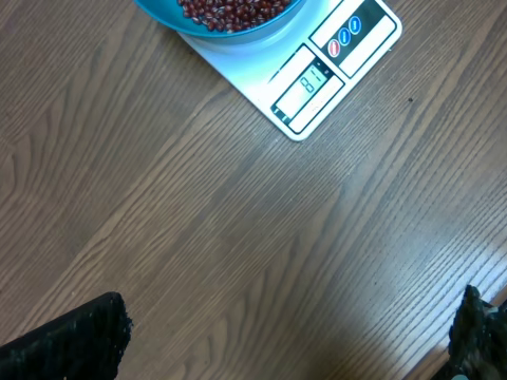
in-plane offset from the tool axis to the scale at <296, 64> - Right by 0 centimeters, up by 4 centimeters
gripper approach offset of the scale at <296, 64> - 27 centimeters
